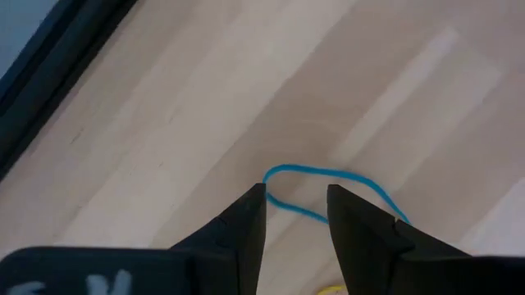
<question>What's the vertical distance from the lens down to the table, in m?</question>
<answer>Approximately 0.154 meters.</answer>
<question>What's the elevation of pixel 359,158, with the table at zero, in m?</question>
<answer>Approximately 0.000 meters.</answer>
